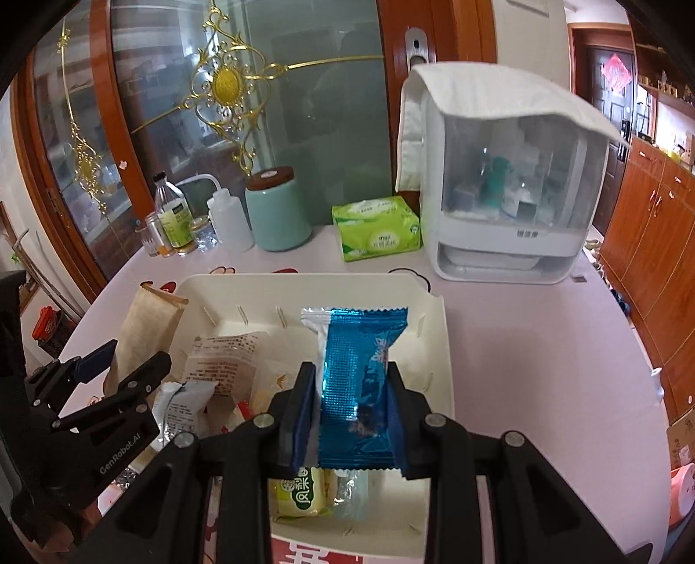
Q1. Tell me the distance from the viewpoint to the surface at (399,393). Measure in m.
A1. 0.088 m or so.

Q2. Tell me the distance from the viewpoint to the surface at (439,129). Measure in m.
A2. 0.235 m or so.

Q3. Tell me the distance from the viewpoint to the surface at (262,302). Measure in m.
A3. 0.308 m or so.

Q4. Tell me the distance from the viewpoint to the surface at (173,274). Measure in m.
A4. 0.464 m or so.

